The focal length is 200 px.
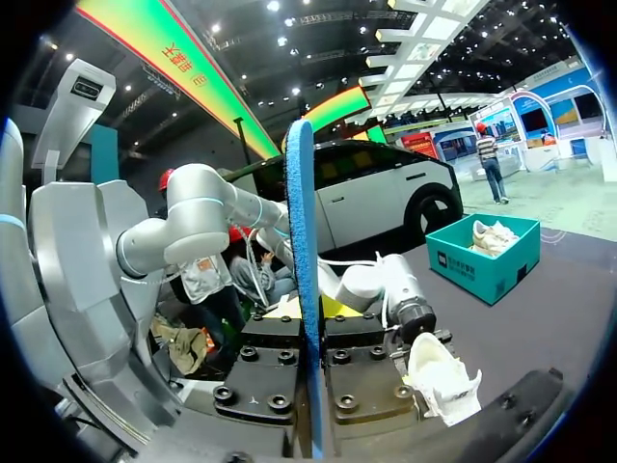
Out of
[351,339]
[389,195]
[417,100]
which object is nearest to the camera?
[351,339]

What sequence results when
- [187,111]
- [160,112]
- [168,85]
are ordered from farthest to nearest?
[187,111] → [160,112] → [168,85]

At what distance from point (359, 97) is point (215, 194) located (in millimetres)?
5960

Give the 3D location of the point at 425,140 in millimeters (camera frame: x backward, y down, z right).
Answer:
(-5556, -2658, 3669)

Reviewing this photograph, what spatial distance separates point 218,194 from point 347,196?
7.813ft

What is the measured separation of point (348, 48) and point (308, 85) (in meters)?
1.601

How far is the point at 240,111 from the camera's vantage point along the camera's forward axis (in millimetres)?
4620

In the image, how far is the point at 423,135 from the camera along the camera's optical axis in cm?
553.9

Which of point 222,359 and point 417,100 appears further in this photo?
point 417,100

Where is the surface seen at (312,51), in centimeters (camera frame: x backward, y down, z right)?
(-354.1, -396.3, 0.0)

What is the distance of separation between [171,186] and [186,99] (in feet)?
17.197

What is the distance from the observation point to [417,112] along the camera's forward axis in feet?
19.787

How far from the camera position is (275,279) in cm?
187.8

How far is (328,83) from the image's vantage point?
4909 mm

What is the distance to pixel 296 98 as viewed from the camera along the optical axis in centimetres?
516.1

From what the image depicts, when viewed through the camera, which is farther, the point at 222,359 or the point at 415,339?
the point at 222,359

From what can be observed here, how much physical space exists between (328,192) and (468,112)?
25.563ft

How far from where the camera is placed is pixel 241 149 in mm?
5090

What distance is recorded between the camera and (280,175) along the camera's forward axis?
107.41 inches

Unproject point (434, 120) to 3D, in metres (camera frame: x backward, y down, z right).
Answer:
(-5.930, -3.781, 4.505)

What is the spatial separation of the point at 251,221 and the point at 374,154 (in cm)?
257.6

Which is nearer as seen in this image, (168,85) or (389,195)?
(389,195)

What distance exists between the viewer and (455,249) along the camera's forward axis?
0.503 metres
